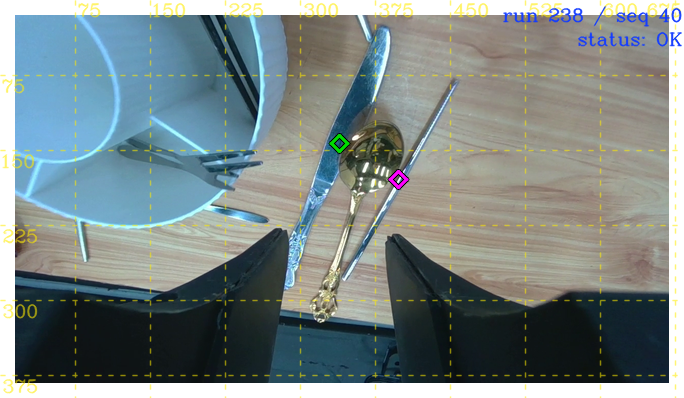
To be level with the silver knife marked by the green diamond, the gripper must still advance 10.0 cm.
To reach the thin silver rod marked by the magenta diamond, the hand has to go right.
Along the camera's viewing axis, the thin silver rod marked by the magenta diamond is 25.0 cm out.
